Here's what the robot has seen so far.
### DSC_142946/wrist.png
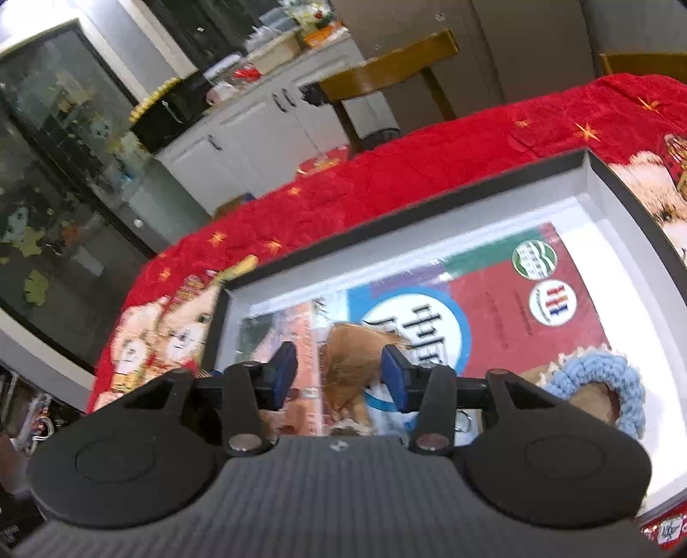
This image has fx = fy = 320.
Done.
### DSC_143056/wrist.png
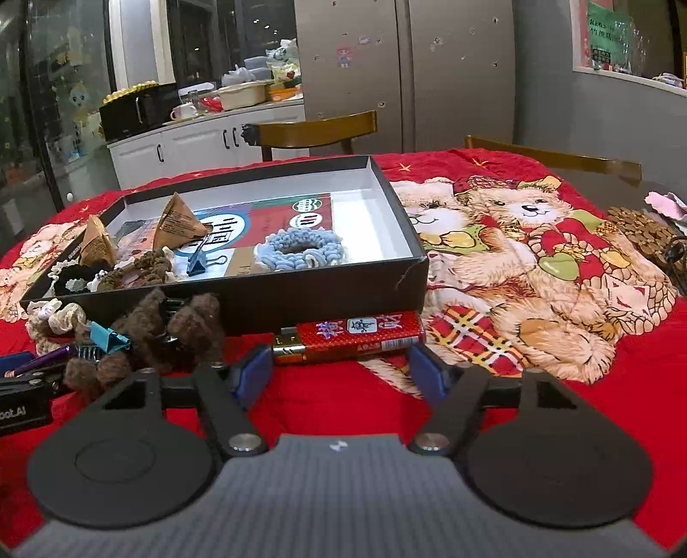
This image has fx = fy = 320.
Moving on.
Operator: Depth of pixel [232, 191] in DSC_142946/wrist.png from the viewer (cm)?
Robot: 183.5 cm
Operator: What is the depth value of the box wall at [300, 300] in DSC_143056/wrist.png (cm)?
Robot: 16.7 cm
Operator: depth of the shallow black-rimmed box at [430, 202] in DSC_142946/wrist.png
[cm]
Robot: 20.9 cm
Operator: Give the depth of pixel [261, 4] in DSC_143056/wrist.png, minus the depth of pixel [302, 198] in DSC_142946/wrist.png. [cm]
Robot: 108.8 cm
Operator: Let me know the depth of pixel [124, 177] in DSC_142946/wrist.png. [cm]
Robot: 162.7 cm
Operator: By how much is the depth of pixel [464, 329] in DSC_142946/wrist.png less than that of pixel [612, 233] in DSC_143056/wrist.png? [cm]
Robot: 5.5 cm
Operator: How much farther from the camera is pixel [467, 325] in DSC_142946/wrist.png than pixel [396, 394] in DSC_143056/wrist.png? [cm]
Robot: 3.3 cm
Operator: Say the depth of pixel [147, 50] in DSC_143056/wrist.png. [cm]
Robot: 151.0 cm
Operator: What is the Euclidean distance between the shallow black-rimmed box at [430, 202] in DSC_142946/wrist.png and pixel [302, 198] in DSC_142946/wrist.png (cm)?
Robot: 19.1 cm
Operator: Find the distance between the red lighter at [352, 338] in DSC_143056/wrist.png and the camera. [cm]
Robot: 16.2 cm
